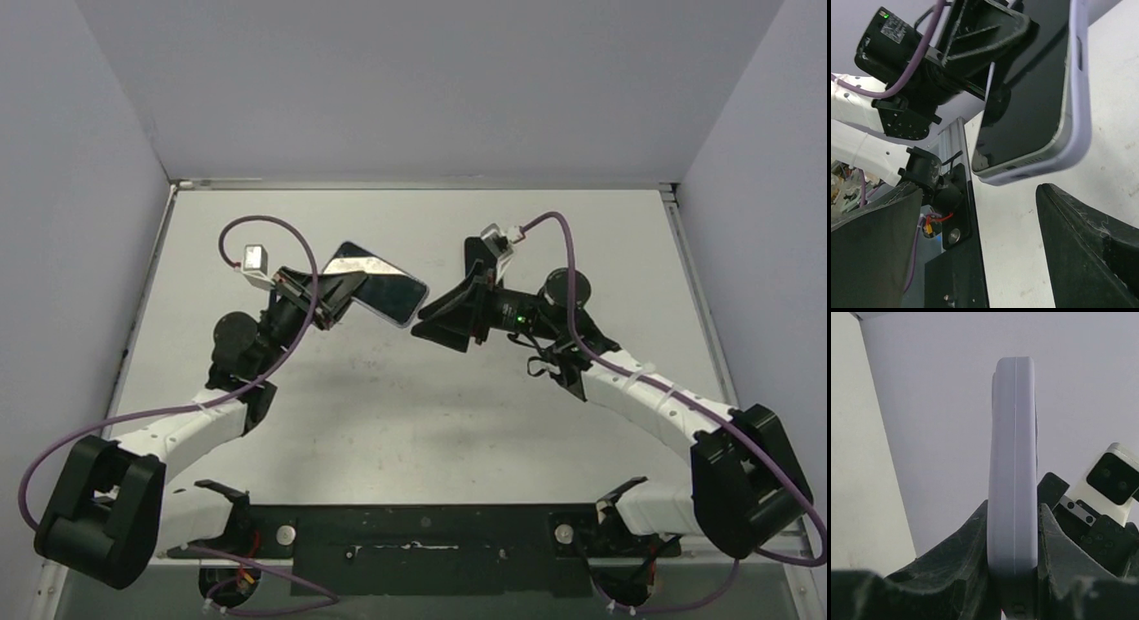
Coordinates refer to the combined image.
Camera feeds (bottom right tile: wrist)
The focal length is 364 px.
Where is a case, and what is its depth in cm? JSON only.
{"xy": [1013, 455], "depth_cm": 9.9}
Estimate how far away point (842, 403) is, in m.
0.617
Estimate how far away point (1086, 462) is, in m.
0.838
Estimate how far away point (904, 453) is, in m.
0.833
